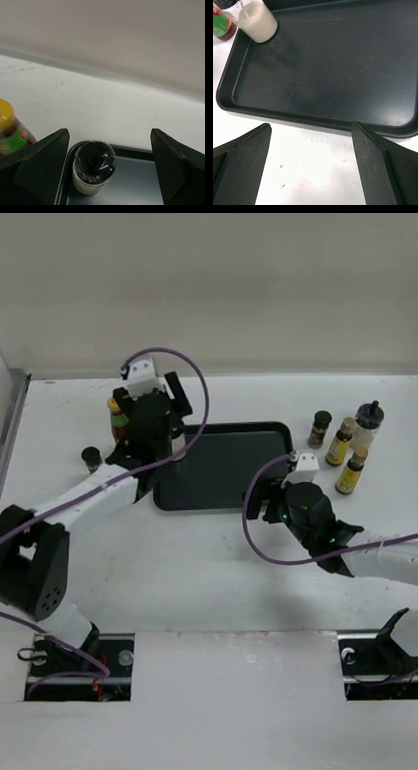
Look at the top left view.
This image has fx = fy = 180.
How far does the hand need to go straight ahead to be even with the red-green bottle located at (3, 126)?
16 millimetres

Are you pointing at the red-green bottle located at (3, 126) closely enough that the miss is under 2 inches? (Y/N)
N

